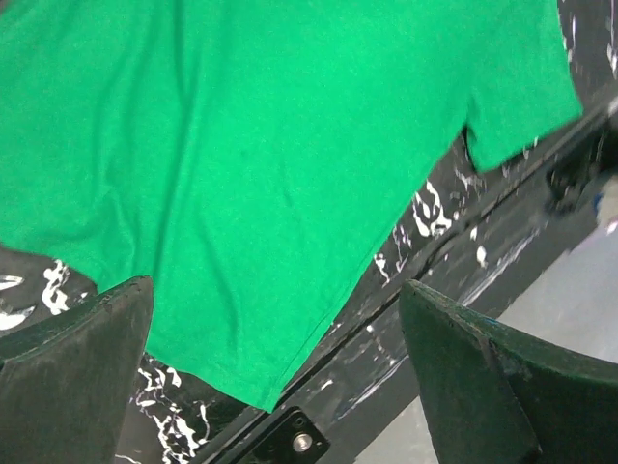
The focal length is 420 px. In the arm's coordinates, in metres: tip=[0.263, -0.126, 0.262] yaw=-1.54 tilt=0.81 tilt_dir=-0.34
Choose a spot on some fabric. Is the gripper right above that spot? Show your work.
Fabric: pixel (198, 142)
Going straight down, the gripper lands at: (179, 220)
Offset right in the image: about 0.016 m
Offset up in the image: about 0.068 m
Image right, in the arm's axes = (cos(yaw), sin(yaw)) = (cos(-1.54), sin(-1.54)) = (0.031, -1.000)
Image up, in the arm's axes = (-sin(yaw), cos(yaw)) = (1.000, 0.031)
Move = offset right * image right + offset up * image up = 0.016 * (0.031, -1.000) + 0.068 * (1.000, 0.031) = (0.068, -0.014) m
Goal = tip + move = (0.263, -0.126) + (0.068, -0.014) = (0.331, -0.140) m
Length of the move = sqrt(0.068^2 + (-0.014)^2) = 0.069 m
Lined up (within 0.02 m)? 0.069 >= 0.02, so no
